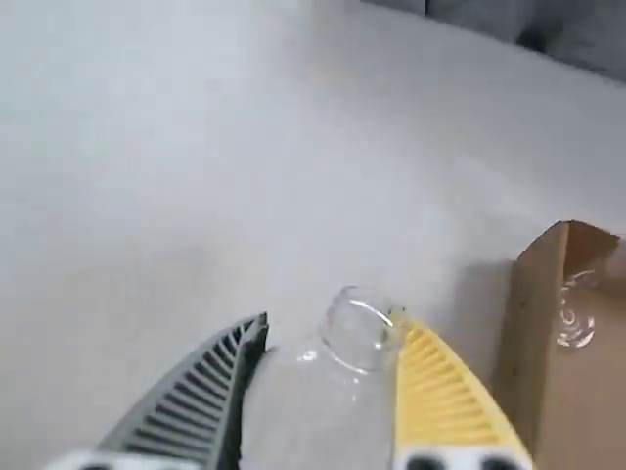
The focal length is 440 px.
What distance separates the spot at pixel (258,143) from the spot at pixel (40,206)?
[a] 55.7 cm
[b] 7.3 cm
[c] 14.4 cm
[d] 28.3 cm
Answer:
c
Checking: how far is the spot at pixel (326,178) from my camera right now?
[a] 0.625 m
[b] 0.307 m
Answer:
b
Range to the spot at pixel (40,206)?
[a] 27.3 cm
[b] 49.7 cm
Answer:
a
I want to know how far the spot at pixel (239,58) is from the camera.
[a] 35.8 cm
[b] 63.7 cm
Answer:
a
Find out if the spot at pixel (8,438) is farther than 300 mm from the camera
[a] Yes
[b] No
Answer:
b
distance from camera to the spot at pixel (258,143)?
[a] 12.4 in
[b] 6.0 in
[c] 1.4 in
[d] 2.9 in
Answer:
a
